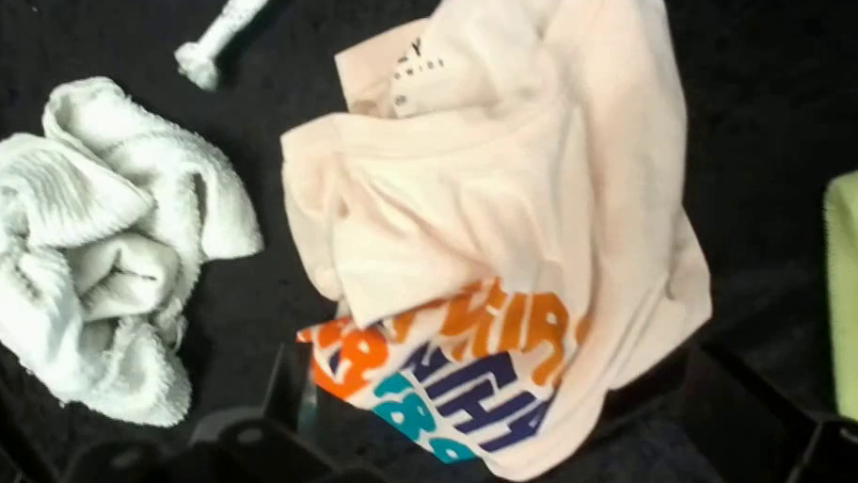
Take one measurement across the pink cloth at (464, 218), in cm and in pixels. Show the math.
Real span ~ 18.2 cm
Edges: (300, 252), (682, 174)
Span in the image = sqrt((682 - 300)**2 + (252 - 174)**2) = 390 px
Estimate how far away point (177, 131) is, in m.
0.36
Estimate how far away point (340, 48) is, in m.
0.34
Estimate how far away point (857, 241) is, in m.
0.29
